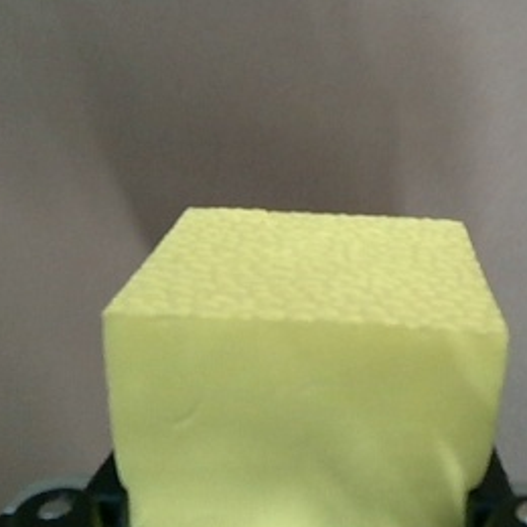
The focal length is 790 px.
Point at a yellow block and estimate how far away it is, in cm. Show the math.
Pixel: (305, 363)
Edges: (114, 427), (493, 427)
Span in pixels = 493 - 114 = 379 px
Physical span: about 5.6 cm
Depth = focal length * physical span / span in pixels = 790 * 5.6 / 379 = 11.7 cm
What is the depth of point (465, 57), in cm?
19.9
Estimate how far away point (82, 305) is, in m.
0.228
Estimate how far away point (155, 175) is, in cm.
21.7
